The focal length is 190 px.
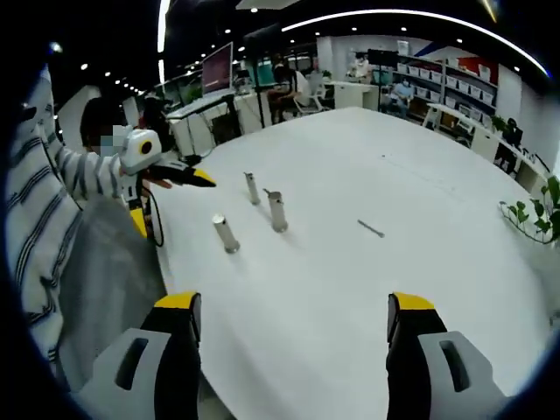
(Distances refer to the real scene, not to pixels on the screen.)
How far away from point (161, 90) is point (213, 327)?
5.89 meters

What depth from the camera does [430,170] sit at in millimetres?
401

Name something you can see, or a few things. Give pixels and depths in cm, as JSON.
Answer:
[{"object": "pins", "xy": [226, 233], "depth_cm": 24.6}]

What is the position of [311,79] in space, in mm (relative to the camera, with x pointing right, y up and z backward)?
(329, 1991, -2204)

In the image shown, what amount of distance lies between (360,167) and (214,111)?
187.2 centimetres

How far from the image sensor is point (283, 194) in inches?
14.37

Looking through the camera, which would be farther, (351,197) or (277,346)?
(351,197)

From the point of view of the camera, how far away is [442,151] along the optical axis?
0.50m

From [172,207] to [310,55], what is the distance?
6119 mm

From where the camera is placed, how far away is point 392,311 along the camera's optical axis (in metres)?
0.09

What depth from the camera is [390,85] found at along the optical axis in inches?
116.88

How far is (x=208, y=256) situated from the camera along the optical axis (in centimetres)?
26.9

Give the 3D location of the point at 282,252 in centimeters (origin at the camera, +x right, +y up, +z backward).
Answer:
(-0.9, -5.5, -26.7)

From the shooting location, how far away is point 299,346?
16.9 cm

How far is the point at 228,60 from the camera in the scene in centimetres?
53.8

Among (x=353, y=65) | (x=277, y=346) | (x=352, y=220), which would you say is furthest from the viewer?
(x=353, y=65)

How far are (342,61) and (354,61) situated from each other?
771 mm

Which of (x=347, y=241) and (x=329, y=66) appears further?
(x=329, y=66)
